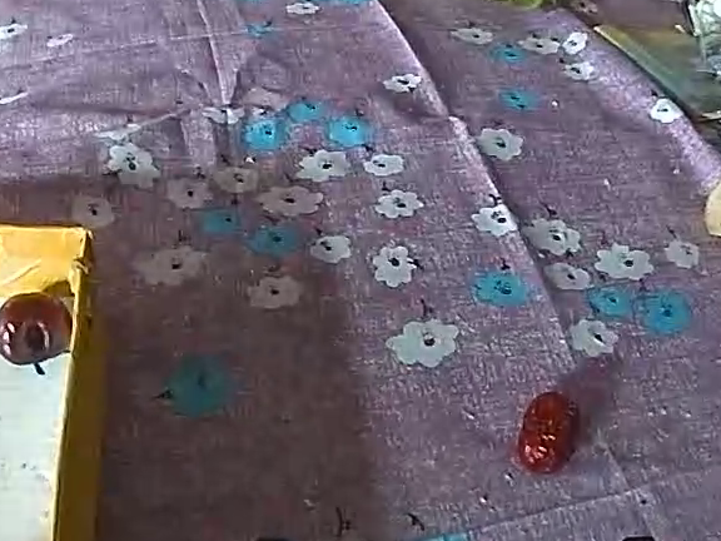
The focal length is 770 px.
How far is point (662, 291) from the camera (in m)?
0.328
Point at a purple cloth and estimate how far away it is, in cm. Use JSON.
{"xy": [374, 204], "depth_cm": 32.9}
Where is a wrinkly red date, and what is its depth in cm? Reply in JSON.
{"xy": [548, 431], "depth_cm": 25.5}
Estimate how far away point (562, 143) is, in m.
0.379
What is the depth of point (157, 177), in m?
0.317
